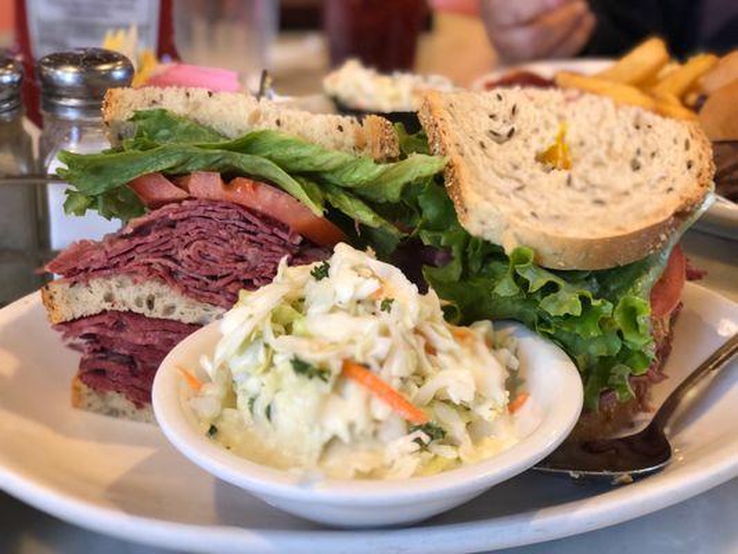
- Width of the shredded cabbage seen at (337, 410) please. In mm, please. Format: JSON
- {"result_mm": 81}
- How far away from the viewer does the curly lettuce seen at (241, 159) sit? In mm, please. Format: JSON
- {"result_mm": 428}
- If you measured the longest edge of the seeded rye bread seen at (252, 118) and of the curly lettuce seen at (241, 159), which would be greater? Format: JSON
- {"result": "curly lettuce"}
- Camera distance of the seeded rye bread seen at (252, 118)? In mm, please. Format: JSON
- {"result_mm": 447}
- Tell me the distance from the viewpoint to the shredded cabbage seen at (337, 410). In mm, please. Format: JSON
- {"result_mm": 364}
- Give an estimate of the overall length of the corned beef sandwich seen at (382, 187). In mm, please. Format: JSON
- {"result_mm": 201}
